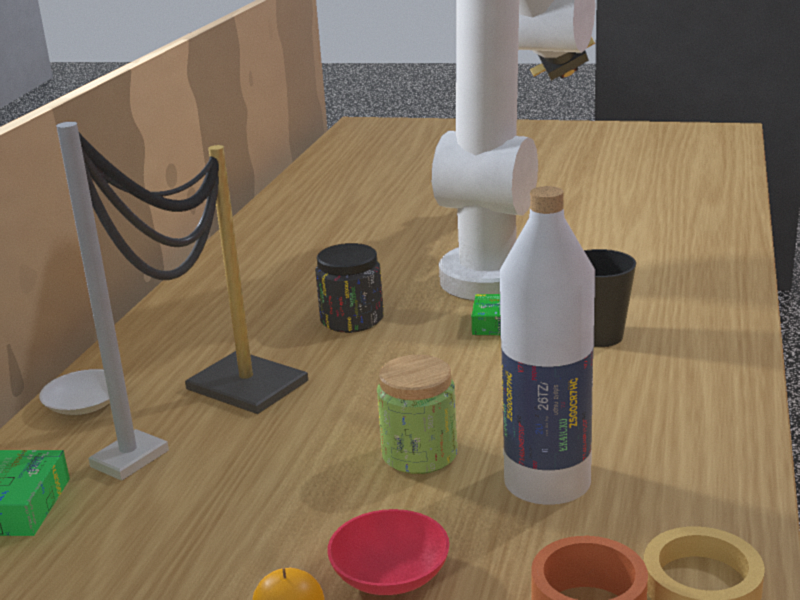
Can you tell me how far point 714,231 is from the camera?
1.71m

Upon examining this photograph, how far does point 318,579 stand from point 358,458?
0.20 meters

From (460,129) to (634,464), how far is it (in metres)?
0.54

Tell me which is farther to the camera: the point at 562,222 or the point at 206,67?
the point at 206,67

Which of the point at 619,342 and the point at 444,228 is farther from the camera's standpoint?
the point at 444,228

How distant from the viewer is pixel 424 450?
3.726 ft

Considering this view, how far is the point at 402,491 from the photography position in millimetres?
1128

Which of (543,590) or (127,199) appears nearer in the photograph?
(543,590)

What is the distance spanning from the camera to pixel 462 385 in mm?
1319

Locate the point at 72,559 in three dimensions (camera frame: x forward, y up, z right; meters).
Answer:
(1.057, -0.248, -0.313)

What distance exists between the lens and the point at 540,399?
1045 millimetres

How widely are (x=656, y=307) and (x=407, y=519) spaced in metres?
0.58

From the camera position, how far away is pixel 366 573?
1.01 m

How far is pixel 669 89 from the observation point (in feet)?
9.26

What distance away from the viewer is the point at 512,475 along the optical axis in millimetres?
1104

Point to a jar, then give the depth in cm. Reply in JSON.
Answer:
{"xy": [417, 414], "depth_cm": 111.7}

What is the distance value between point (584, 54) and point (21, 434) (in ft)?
3.21

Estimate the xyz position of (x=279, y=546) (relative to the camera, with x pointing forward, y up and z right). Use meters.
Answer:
(1.057, -0.236, -0.115)
